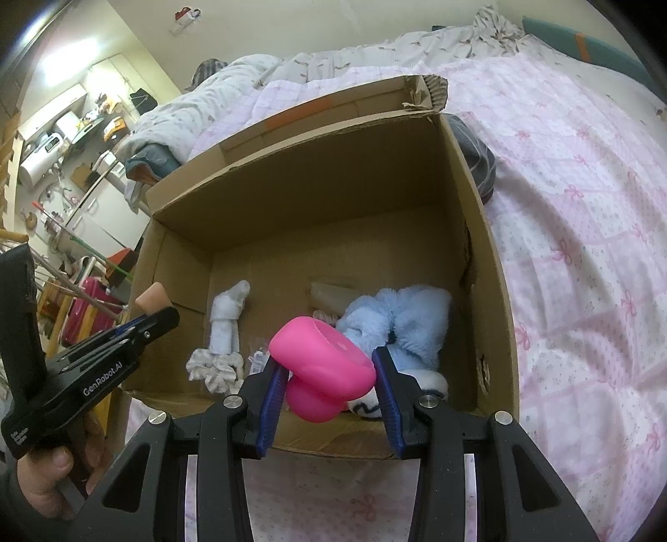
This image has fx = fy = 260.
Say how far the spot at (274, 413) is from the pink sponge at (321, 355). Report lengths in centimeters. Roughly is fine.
3 centimeters
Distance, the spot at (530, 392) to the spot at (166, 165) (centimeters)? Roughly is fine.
68 centimeters
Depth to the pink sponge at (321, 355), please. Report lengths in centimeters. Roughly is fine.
10 centimeters
